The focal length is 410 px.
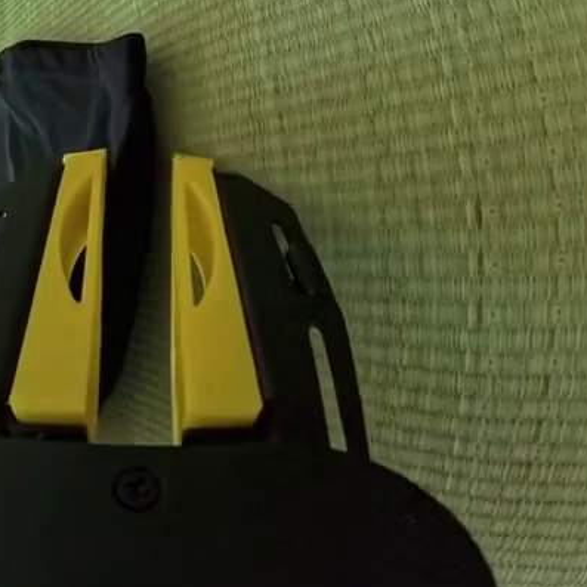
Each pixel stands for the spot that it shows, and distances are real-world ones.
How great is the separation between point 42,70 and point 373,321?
0.870 ft

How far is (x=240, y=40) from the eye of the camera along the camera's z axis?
0.165 metres

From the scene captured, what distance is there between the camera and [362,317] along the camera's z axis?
0.558 feet

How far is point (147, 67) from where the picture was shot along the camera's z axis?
193mm

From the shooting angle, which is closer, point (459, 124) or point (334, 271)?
point (459, 124)

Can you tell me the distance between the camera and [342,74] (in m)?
0.151

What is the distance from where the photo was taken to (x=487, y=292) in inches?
5.79

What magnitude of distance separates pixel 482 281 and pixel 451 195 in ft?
0.103

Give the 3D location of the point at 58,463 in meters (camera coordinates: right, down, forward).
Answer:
(-0.029, 0.025, 0.049)

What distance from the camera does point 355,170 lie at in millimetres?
159

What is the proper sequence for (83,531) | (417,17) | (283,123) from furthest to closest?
(283,123), (417,17), (83,531)

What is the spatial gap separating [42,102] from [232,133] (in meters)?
0.168

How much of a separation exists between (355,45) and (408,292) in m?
0.095

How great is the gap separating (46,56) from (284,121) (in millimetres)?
193

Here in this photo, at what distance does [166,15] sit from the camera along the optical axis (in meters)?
0.179

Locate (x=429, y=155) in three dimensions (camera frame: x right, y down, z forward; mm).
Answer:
(51, -45, 145)

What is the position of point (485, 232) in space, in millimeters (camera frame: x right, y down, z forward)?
(68, -17, 143)

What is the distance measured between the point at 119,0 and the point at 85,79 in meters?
0.056

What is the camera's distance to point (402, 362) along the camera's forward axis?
0.167 m

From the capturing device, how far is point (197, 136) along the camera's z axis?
188 mm

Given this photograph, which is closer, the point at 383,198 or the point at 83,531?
the point at 83,531

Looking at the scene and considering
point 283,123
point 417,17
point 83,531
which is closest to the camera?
point 83,531
